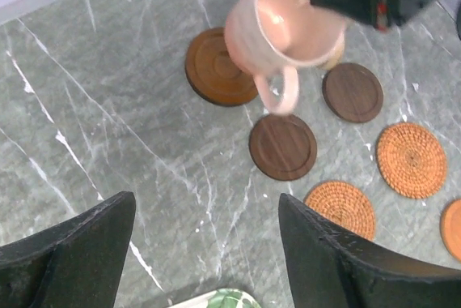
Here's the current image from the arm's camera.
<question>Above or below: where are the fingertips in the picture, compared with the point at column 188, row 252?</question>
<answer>Above.</answer>
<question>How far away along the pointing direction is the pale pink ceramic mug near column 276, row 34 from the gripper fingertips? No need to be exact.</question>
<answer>Approximately 24 cm.</answer>
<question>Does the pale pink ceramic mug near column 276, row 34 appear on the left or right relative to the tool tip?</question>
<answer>Right.</answer>
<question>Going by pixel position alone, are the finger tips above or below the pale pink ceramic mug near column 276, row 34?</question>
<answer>Below.</answer>
